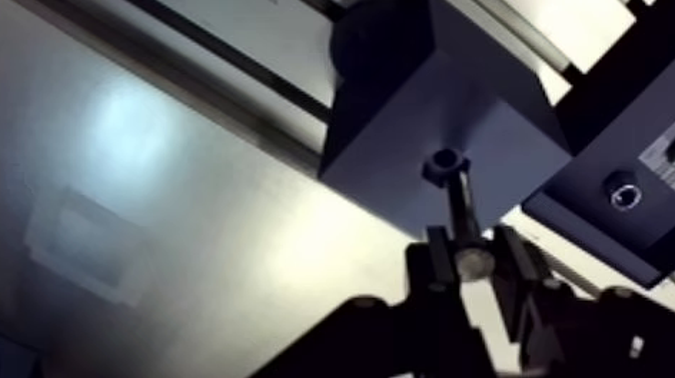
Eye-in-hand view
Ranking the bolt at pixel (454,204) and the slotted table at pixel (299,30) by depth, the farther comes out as the slotted table.
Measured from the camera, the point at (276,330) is 393 mm away.
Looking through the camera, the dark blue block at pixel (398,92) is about 195 mm away.
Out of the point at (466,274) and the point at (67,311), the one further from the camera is the point at (67,311).
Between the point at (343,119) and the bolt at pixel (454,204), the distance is 73 mm.
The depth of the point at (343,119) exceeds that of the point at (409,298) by 100 mm.
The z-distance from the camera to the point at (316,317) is 379 mm.
